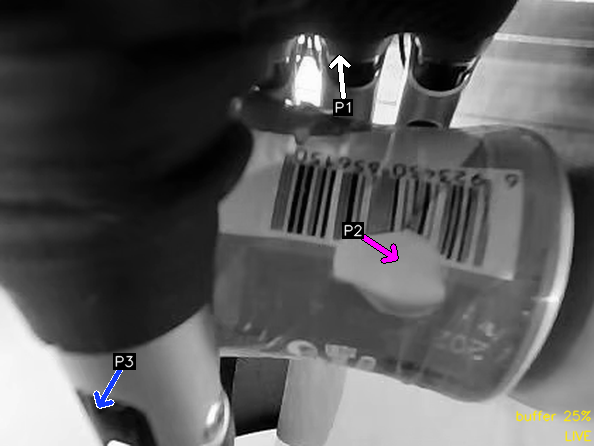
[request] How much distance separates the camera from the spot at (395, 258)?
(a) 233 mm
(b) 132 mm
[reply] b
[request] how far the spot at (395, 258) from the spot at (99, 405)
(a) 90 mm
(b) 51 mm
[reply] a
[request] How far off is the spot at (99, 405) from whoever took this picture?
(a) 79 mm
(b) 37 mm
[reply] a
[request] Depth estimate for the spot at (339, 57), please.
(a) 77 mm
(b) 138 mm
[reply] b
